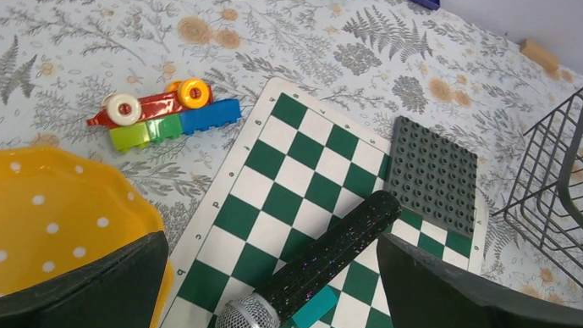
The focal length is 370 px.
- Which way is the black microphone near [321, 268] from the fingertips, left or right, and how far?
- It comes to 1.8 inches right.
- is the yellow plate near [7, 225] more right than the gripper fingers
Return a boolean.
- False
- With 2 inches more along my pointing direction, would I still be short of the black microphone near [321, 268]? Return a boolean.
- True
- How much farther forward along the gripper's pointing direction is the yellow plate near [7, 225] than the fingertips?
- That'd be 2.6 inches.
